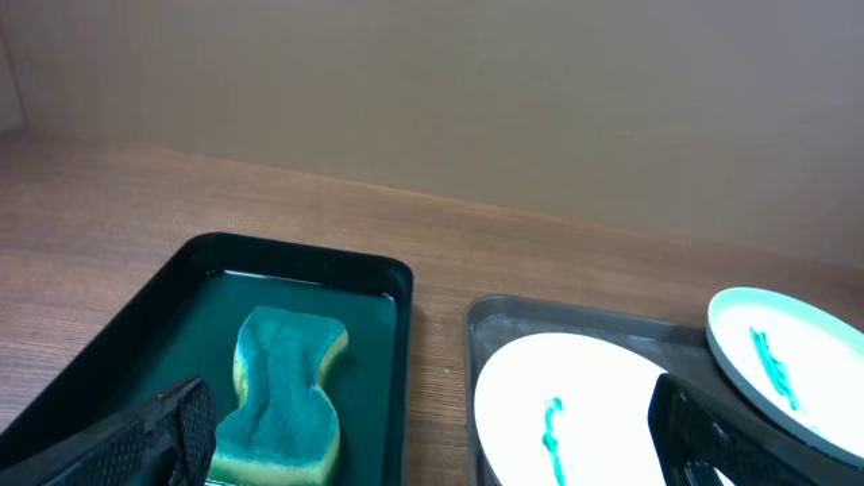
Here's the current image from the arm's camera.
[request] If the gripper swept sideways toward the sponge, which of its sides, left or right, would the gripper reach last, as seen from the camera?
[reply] Left.
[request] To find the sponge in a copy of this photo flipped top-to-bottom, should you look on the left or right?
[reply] Left.
